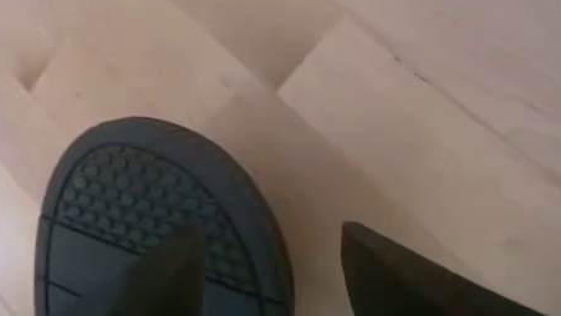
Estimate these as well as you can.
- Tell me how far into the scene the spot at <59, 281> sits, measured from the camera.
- About 13.3 cm.
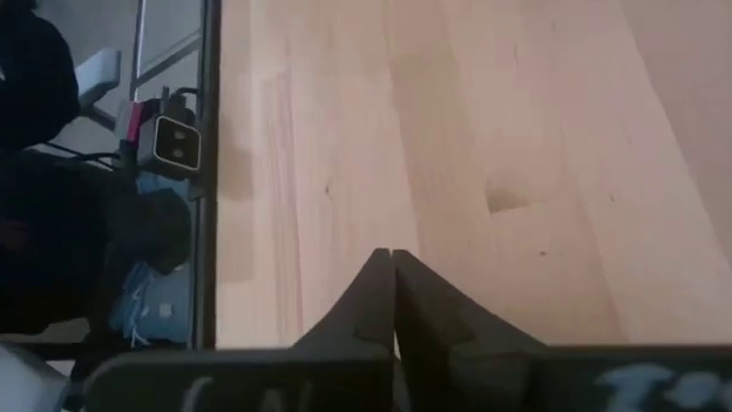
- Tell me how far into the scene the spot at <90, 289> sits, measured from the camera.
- About 66.6 cm.
